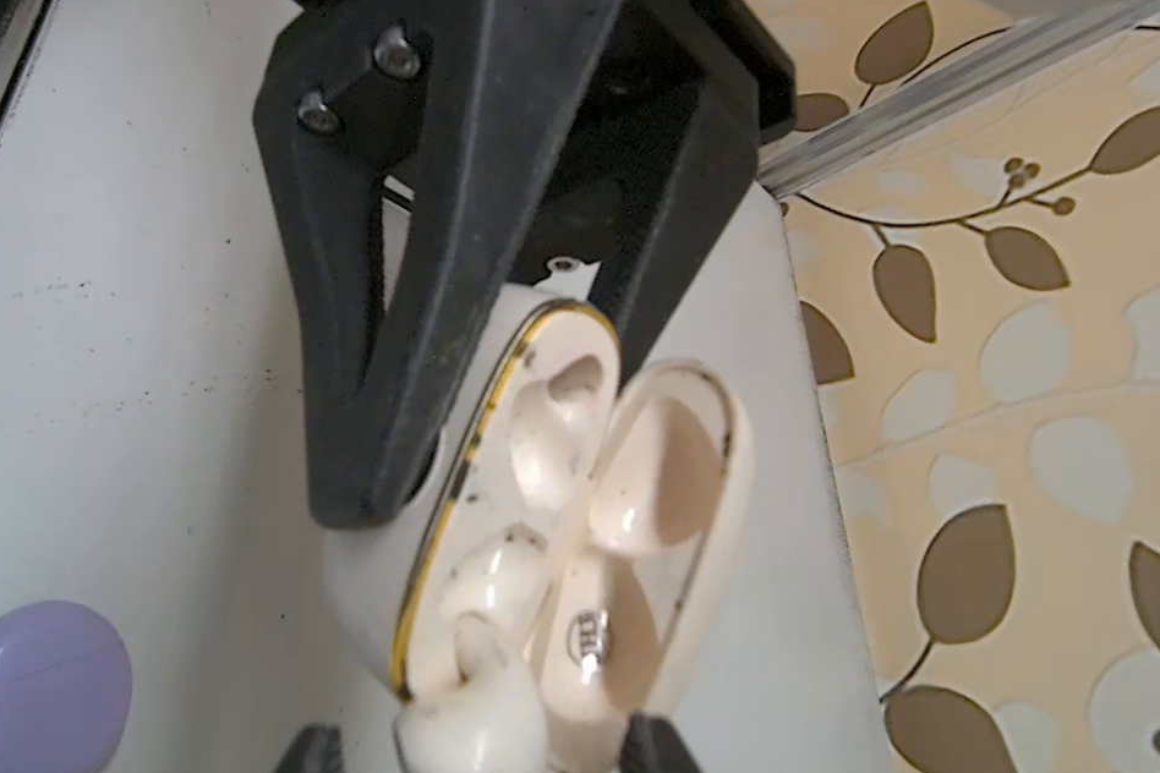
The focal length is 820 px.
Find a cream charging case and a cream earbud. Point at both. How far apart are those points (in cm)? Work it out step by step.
Cream charging case: pixel (524, 603), depth ~ 10.9 cm
Cream earbud: pixel (468, 735), depth ~ 9.4 cm
Difference across the image ~ 1.1 cm
Depth difference = 10.9 - 9.4 = 1.5 cm
Straight-line distance = sqrt(difference across the image**2 + depth difference**2) = sqrt(1.1**2 + 1.5**2) = 1.9 cm
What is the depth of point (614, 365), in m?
0.12
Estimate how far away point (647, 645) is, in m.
0.11
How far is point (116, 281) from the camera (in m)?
0.31
